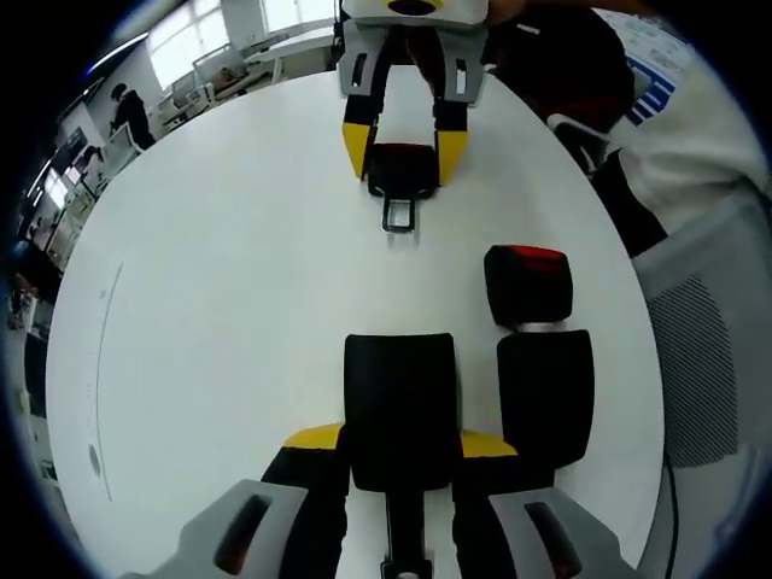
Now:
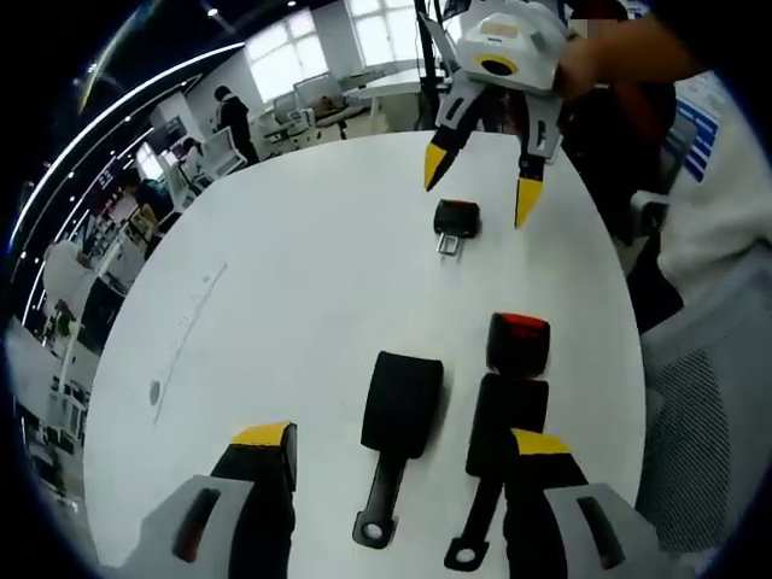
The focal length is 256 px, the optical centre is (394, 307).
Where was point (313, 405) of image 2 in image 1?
[270, 436]
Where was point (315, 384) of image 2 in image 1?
[262, 403]
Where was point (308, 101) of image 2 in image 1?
[207, 77]
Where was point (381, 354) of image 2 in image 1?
[351, 338]
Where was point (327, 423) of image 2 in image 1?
hidden
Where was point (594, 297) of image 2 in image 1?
[579, 220]
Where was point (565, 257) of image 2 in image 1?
[537, 177]
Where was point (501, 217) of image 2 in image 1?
hidden
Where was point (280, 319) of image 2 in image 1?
[190, 317]
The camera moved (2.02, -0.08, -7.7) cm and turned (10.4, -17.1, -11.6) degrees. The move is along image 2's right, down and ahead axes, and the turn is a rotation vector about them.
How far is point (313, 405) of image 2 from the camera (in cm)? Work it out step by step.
Same point in image 1: (270, 436)
Lens distortion: too large to triangulate
Estimated depth ≈ 20.1 cm
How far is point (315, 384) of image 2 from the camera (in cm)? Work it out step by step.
Same point in image 1: (262, 403)
Lens distortion: too large to triangulate
Estimated depth ≈ 21.1 cm
